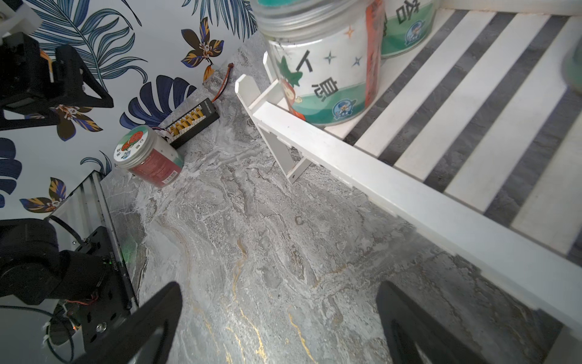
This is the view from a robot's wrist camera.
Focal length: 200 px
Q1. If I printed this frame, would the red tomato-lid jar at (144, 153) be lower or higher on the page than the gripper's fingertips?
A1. higher

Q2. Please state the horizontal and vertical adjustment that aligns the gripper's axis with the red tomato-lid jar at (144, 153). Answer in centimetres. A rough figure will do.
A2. 24 centimetres left, 3 centimetres down

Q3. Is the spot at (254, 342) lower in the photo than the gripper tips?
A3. yes

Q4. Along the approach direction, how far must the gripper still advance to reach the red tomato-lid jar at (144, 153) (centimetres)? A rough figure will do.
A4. 27 centimetres

